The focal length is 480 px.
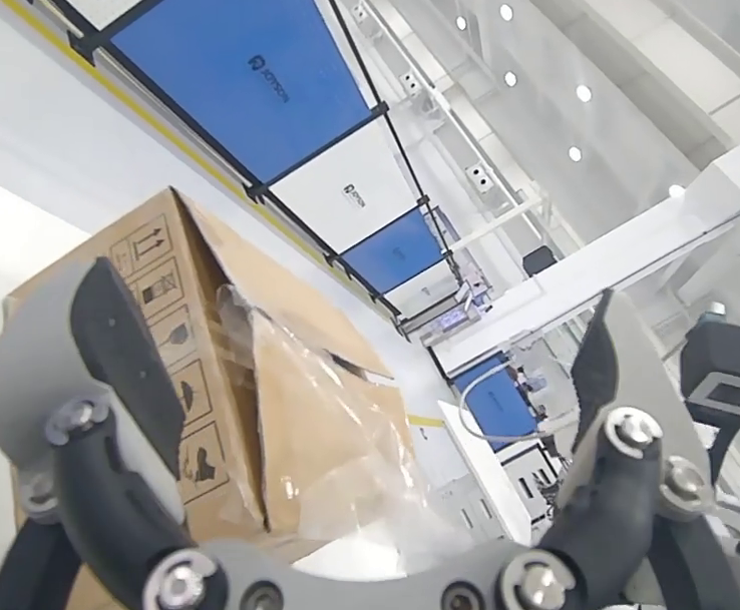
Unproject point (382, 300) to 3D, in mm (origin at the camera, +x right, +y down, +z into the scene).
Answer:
(168, -56, 6072)

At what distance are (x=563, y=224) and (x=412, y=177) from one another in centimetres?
586.3

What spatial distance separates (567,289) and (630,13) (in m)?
4.74

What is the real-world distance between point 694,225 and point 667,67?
2568mm

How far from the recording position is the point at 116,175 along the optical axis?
1.83 m

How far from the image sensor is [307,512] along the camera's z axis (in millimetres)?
267

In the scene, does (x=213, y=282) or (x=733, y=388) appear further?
(x=213, y=282)

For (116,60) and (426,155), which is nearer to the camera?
(116,60)

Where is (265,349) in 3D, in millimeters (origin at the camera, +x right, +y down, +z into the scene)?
(-61, 26, 281)

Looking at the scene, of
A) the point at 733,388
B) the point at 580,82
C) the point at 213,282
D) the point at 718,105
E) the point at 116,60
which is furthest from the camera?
the point at 580,82

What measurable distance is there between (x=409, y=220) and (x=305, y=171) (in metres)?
1.49

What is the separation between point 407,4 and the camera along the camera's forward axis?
9084mm

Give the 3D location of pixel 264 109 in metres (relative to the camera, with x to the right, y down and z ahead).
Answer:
(-0.638, -1.186, 2.807)

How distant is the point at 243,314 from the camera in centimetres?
28.5

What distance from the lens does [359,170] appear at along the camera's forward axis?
3.67 m

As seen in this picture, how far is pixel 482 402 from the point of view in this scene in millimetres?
7865

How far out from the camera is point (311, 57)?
262.4 centimetres

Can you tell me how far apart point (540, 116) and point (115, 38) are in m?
8.85

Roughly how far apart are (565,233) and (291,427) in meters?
9.47

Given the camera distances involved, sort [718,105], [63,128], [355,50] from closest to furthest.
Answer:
[63,128]
[355,50]
[718,105]

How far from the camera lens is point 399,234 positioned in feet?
15.72

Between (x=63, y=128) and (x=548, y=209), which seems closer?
(x=63, y=128)

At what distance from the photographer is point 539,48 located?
28.730ft
